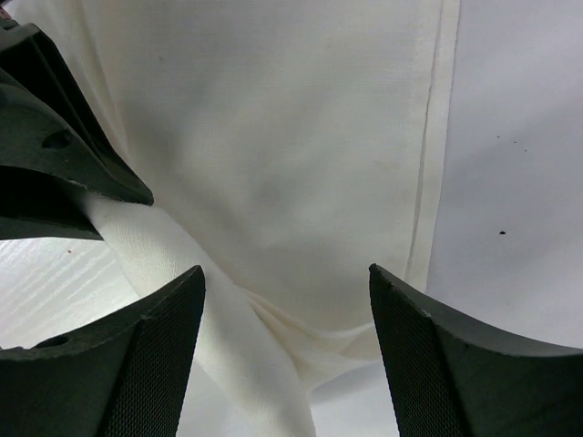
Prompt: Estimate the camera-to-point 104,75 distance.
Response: 0.177 m

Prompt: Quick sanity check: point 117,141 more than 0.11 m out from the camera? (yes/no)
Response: yes

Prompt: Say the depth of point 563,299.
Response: 0.179 m

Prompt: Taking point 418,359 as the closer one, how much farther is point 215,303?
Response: 0.084 m

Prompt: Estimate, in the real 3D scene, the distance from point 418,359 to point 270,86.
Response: 0.133 m

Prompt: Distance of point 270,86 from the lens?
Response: 0.169 m

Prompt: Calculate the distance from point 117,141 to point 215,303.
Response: 0.099 m

